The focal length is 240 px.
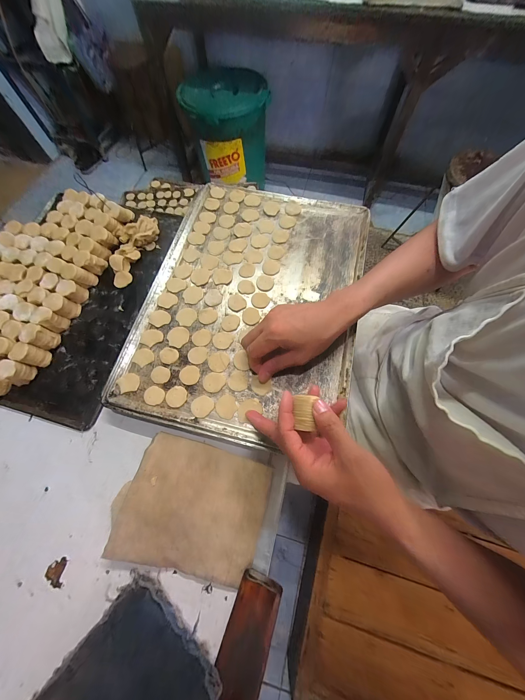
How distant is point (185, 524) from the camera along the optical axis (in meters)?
0.283

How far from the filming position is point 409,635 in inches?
28.40

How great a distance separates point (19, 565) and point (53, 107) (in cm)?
269.5

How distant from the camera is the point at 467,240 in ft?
0.919

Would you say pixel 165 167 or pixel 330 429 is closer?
pixel 330 429

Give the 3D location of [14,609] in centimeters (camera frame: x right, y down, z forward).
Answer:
(-29.8, 31.2, 28.3)

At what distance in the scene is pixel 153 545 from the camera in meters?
0.277

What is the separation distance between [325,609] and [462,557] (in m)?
0.793

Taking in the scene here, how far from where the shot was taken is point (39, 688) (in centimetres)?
25.5

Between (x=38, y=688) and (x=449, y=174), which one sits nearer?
(x=38, y=688)

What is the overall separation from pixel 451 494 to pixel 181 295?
1.487 feet

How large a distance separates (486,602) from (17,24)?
2813mm

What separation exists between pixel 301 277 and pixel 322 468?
301 millimetres

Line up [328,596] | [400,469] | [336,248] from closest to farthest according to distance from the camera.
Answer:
[400,469], [336,248], [328,596]

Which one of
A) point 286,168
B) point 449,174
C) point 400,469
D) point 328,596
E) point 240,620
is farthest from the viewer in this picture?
point 286,168

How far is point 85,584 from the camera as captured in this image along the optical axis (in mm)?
288

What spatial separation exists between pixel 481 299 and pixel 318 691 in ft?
3.675

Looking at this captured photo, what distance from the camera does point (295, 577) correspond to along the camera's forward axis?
88.8 centimetres

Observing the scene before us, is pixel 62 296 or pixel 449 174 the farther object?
pixel 449 174

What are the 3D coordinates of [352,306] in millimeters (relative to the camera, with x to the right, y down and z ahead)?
(116, -56, 303)

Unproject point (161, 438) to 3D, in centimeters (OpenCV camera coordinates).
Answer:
(-13.9, 12.2, 32.5)

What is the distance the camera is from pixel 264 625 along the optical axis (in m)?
0.253

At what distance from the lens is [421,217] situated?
5.083ft
